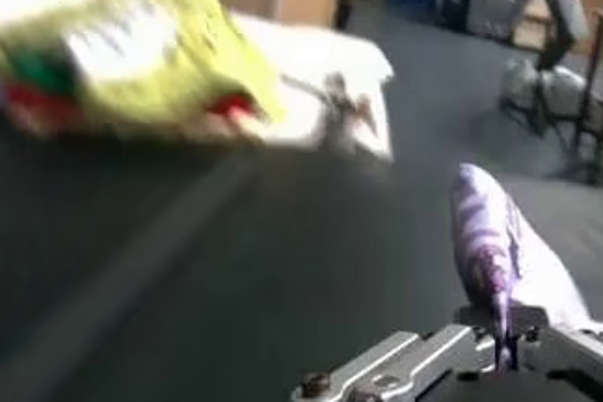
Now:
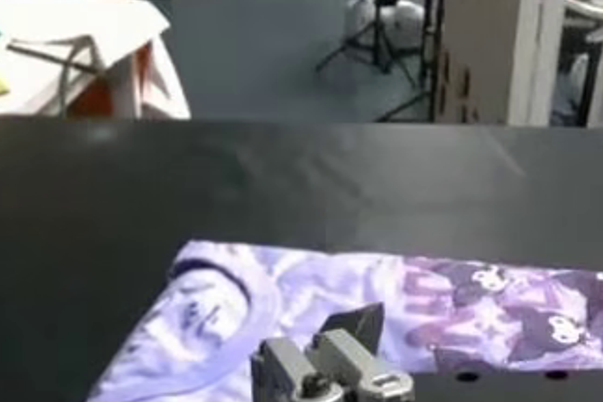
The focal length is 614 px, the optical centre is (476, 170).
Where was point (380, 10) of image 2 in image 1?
[541, 74]
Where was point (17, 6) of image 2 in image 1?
[275, 40]
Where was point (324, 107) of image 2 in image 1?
[479, 162]
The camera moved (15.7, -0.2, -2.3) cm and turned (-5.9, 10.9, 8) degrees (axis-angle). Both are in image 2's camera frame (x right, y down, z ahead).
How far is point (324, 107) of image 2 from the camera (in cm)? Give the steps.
In image 1: (479, 162)
Lens distortion: small
Corrected for the turn = (479, 162) rotated by (5.9, -10.9, -8) degrees = (355, 106)
Disparity in x = 355 - 324 = 31 px
Pixels from centre = 355 - 476 = -121 px
Depth = (focal length × move right - pixels from centre × move ahead) / disparity = (614 × 15.7 - (-121) × (-2.3)) / 31 = (9639.8 - 278.3) / 31 = 9361.5 / 31 = 302.0 cm
